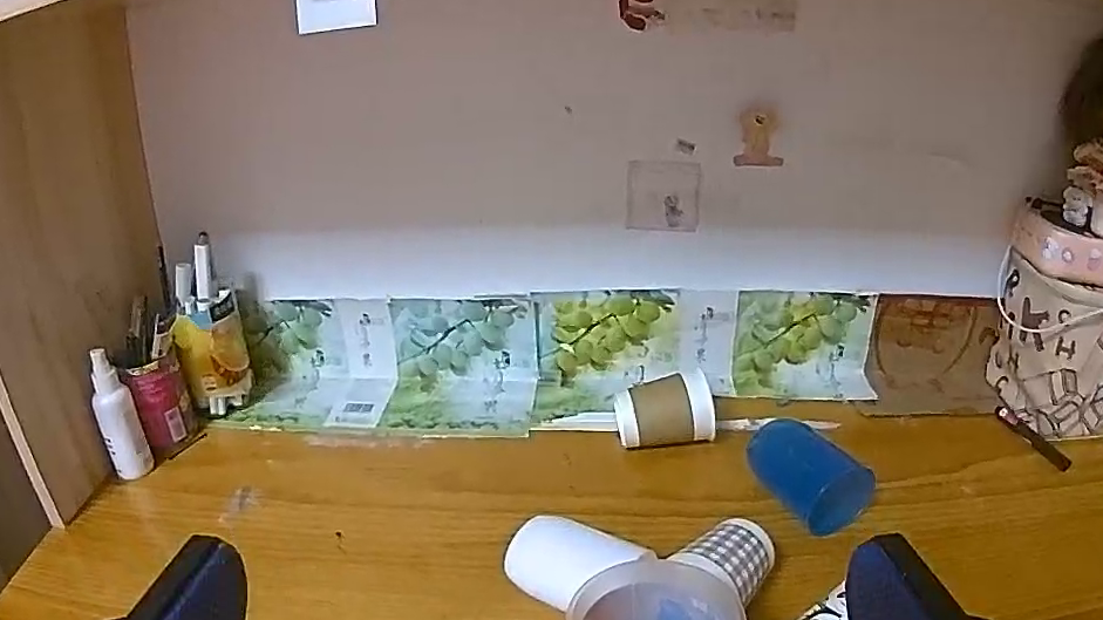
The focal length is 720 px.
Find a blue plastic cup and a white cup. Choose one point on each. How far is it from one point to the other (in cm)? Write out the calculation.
Blue plastic cup: at (801, 469), depth ≈ 52.9 cm
White cup: at (552, 553), depth ≈ 46.1 cm
Offset across the image ≈ 19.9 cm
Depth offset = 52.9 - 46.1 = 6.8 cm
Distance = √(offset across the image² + depth offset²) = √(19.9² + 6.8²) = 21.0 cm
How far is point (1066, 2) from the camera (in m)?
0.534
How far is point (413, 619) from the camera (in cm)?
47.2
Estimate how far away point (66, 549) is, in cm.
52.0
